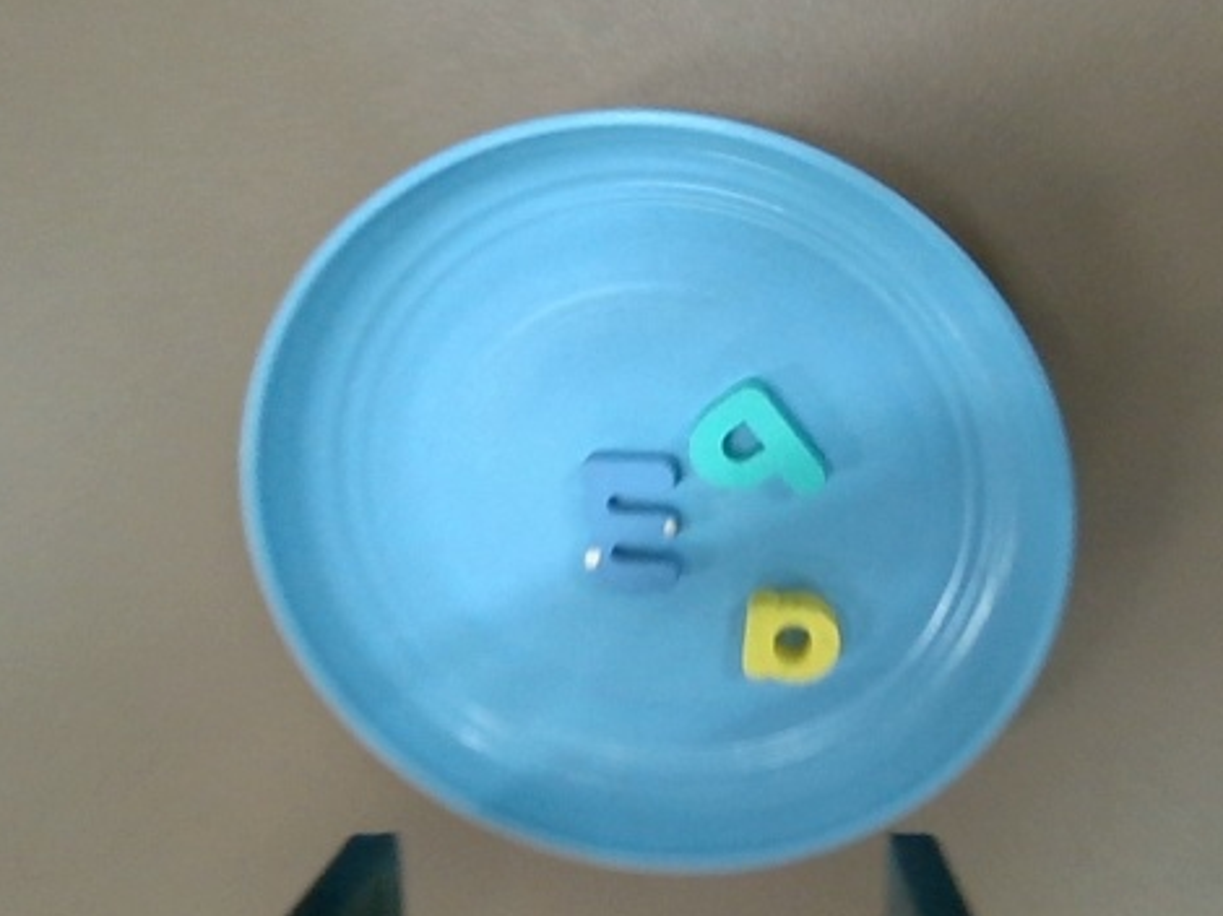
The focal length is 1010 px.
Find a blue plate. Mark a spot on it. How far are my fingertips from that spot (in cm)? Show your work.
Where the fingertips would meet: pixel (644, 871), depth ≈ 16.4 cm
Blue plate: pixel (519, 516), depth ≈ 26.2 cm
Ahead = object depth − fingertip depth = 26.2 − 16.4 = 9.8 cm
Right of the fingertips ≈ -3.9 cm
Down from the fingertips ≈ -5.5 cm
Straight-line distance = √(ahead² + right² + down²) = √(9.8² + (-3.9)² + (-5.5)²) = 11.9 cm
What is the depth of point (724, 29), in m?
0.22
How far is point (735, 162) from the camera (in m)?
0.21
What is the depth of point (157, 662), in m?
0.30
